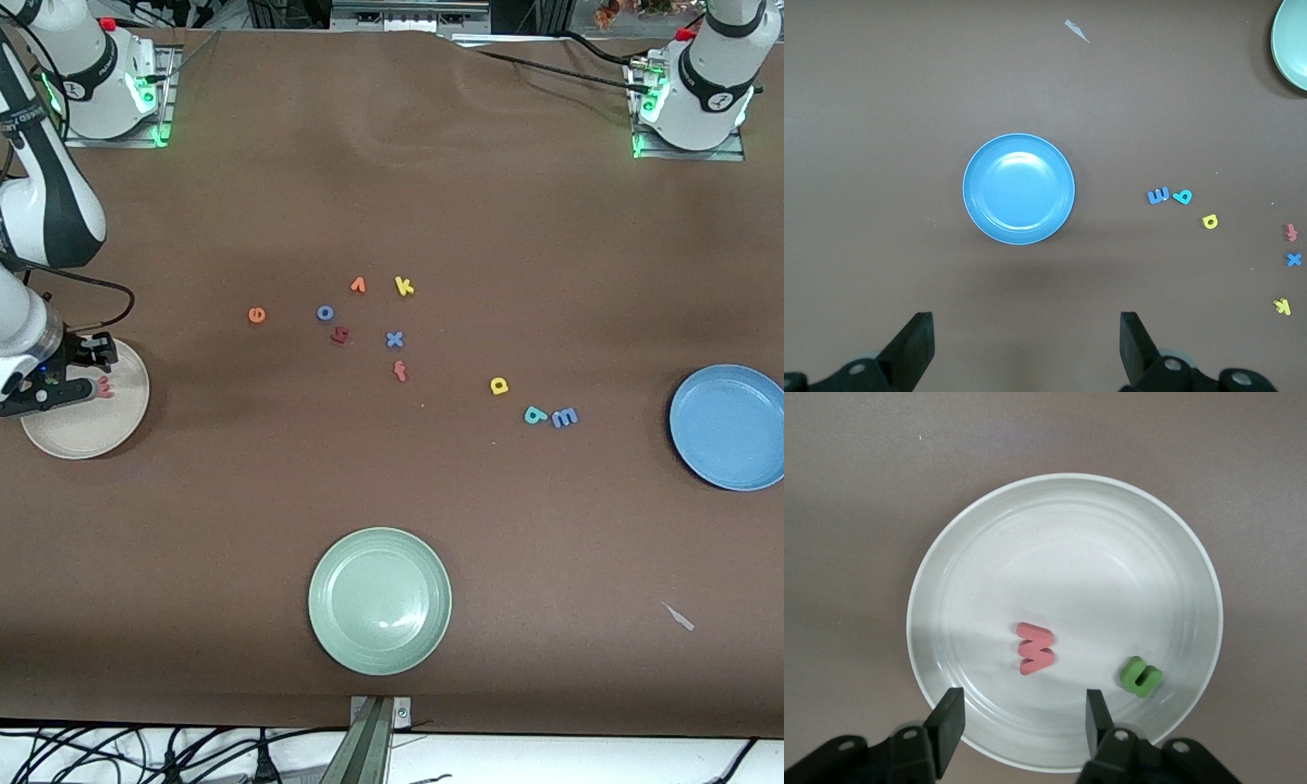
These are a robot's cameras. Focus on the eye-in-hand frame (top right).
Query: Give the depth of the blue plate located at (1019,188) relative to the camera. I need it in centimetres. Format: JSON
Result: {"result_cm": 57.2}
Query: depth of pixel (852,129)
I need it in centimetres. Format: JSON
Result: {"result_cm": 57.1}
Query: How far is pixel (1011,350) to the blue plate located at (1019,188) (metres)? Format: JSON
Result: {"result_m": 0.319}
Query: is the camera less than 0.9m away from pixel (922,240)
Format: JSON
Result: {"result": true}
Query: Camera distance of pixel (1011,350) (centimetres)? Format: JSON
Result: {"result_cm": 61.9}
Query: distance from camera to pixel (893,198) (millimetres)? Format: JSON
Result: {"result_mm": 586}
